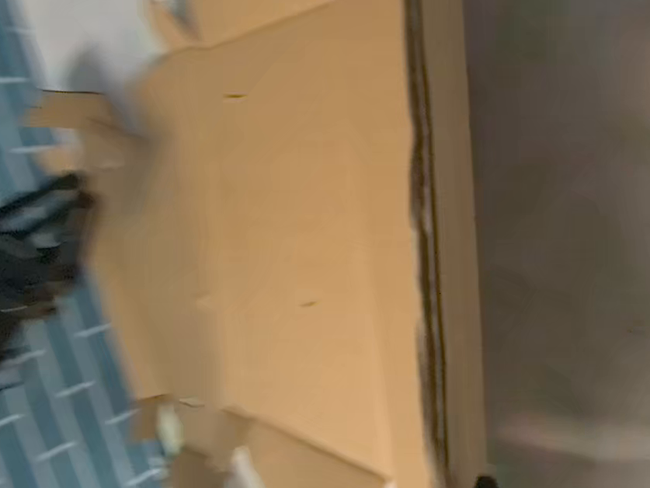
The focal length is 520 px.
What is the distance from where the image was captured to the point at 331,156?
1.008 feet

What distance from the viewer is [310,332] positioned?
370mm

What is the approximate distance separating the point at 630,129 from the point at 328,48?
17.1 centimetres

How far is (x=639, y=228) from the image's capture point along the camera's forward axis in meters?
0.185

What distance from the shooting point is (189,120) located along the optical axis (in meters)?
0.455

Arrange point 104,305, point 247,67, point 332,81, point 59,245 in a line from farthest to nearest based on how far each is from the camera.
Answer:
point 104,305, point 59,245, point 247,67, point 332,81

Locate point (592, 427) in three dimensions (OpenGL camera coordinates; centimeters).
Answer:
(12.6, -8.2, -23.1)

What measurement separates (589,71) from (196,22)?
0.308 metres

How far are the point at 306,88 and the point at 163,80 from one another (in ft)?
0.688

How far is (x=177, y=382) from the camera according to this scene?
63.0 cm

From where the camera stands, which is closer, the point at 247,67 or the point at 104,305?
the point at 247,67

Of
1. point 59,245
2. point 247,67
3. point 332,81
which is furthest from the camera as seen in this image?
point 59,245

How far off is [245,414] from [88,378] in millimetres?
456

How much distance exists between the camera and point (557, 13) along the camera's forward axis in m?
0.188

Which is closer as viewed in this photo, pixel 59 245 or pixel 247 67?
pixel 247 67

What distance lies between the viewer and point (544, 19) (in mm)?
193

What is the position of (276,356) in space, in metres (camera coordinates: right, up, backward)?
(-0.030, -0.077, -0.419)

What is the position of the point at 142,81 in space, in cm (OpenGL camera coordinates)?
(-15.6, 14.0, -52.6)

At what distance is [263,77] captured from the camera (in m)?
0.351

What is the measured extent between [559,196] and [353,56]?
129 mm

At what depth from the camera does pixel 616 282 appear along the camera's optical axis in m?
0.200

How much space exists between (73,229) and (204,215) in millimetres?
96
